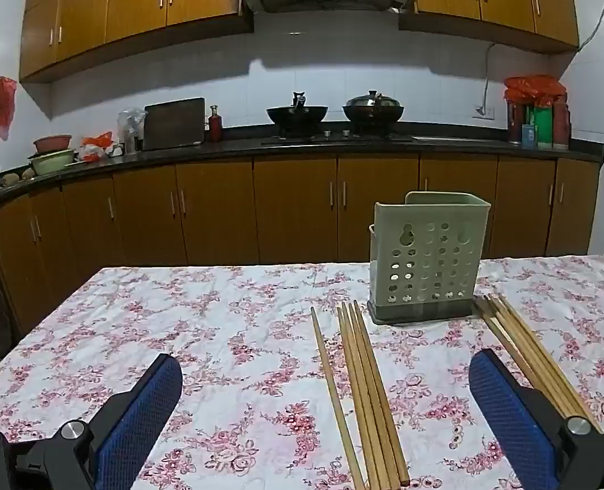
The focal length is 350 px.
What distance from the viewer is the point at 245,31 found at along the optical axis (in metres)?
1.798

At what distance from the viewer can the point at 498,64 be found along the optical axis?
1807mm

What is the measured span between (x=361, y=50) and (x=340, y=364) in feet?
6.699

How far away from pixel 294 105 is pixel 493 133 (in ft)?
4.425

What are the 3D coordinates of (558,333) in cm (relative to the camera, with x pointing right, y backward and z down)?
(31.4, -33.0, 10.8)

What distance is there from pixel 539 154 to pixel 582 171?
1.149 ft

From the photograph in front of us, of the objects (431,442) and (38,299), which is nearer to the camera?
(431,442)

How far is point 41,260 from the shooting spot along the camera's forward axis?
144.8cm

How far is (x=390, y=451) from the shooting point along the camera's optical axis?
0.223 metres

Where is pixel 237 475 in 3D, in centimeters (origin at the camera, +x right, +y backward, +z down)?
(-5.0, -20.8, 16.7)

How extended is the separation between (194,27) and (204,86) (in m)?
0.422

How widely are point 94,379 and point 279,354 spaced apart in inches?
8.15

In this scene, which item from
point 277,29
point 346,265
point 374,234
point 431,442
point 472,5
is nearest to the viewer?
point 431,442

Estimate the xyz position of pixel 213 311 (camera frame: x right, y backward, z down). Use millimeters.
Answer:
(-117, -441, 87)

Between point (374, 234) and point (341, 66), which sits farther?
point (341, 66)

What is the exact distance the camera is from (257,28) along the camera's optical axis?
1842mm

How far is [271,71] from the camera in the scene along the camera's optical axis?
193.1cm

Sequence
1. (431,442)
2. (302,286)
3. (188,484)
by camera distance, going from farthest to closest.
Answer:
(302,286), (431,442), (188,484)

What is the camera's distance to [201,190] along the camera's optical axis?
1595 millimetres

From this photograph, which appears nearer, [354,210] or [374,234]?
[374,234]

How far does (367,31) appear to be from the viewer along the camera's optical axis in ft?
5.964

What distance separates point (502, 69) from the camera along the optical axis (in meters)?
1.816

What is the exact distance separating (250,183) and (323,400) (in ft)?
4.546
